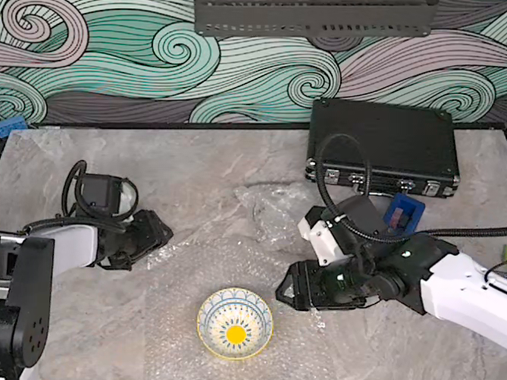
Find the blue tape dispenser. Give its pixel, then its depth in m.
(403, 211), 1.007 m
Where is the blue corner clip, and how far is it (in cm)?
(4, 128), 124.4 cm
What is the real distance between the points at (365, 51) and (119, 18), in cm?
50.6
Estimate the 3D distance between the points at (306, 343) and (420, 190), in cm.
38.9
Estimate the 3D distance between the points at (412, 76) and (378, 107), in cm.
9.8
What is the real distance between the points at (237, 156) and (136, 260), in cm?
35.7
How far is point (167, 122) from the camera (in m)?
1.271
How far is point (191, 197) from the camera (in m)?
1.120
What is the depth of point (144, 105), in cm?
124.9
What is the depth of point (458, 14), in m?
1.069
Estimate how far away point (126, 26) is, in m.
1.095
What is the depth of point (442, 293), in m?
0.568
